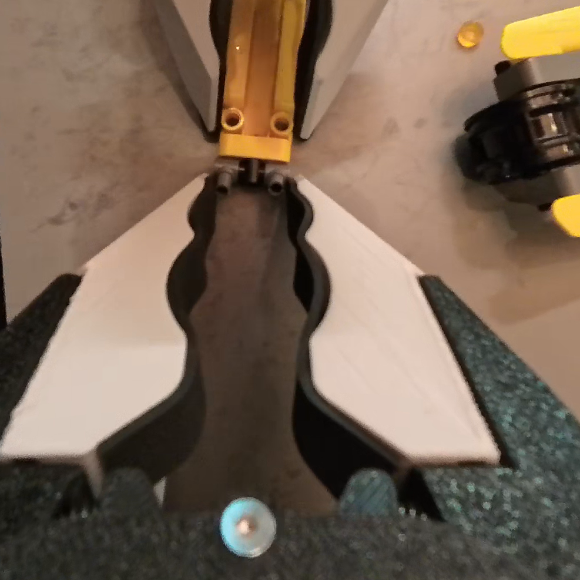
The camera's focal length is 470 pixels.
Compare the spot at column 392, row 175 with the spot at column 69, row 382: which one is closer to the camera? The spot at column 69, row 382.
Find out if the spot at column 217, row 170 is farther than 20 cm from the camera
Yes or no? No.
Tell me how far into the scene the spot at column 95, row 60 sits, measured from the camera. 14.9 cm.
